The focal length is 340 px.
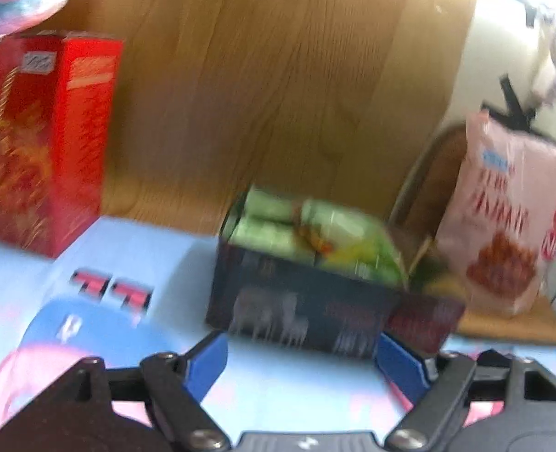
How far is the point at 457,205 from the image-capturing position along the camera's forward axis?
0.373 m

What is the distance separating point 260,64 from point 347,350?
284 mm

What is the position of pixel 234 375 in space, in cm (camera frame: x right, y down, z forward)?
(-3.2, 10.4, 22.5)

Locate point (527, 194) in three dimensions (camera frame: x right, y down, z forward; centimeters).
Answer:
(31.0, -4.7, 34.5)

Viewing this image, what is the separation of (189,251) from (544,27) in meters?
0.550

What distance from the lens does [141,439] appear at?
0.053 metres

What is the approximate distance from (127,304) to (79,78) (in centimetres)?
19.0

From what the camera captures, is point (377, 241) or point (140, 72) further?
point (140, 72)

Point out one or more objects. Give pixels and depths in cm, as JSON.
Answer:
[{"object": "red box", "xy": [36, 139], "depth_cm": 22.1}, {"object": "dark box", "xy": [299, 304], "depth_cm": 24.1}]

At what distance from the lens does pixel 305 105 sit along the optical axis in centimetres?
35.0

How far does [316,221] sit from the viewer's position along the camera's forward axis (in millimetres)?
311

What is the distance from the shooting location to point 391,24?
302mm

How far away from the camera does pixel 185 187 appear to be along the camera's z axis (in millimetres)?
391

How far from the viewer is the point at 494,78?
1.168 ft

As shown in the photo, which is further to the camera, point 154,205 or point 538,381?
point 154,205

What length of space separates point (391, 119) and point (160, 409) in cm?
36.7

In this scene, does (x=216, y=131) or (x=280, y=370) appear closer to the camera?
(x=280, y=370)

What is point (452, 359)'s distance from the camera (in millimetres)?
92
